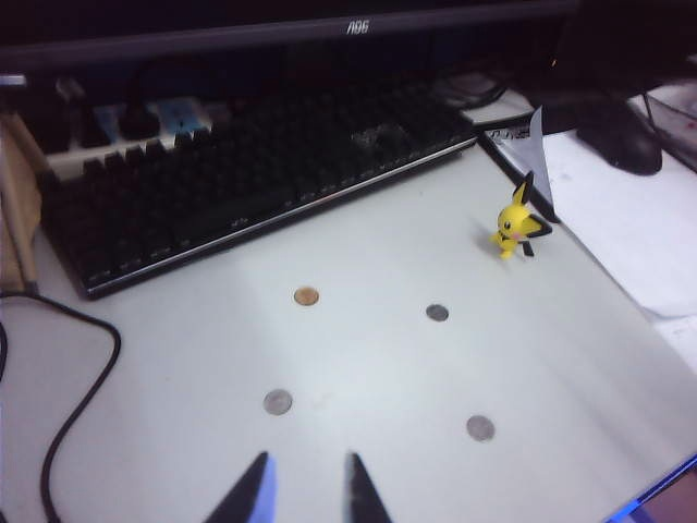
Camera-to-doll near column 514, row 224 range in cm? Answer: I'd estimate 44.2 cm.
Could you work out the distance between the surface at column 637, row 57 and the doll near column 514, row 224 in cm? Answer: I'd say 42.3 cm.
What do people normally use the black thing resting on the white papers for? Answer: It looks like a computer mouse, which is used to move a pointer on a screen and click on things.
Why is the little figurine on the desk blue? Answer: The figurine is actually yellow with black ears, not blue.
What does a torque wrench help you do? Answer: It helps you tighten a bolt or nut to a specific torque.
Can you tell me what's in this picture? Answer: A pale desk holds a black keyboard, a few scattered coins, a small yellow figurine, a black mouse and some papers beneath a monitor, with the tips of a gripper at the bottom edge.
Need the camera-distance difference: the surface at column 637, row 57 minus the surface at column 280, row 142. [cm] Answer: 17.9 cm behind.
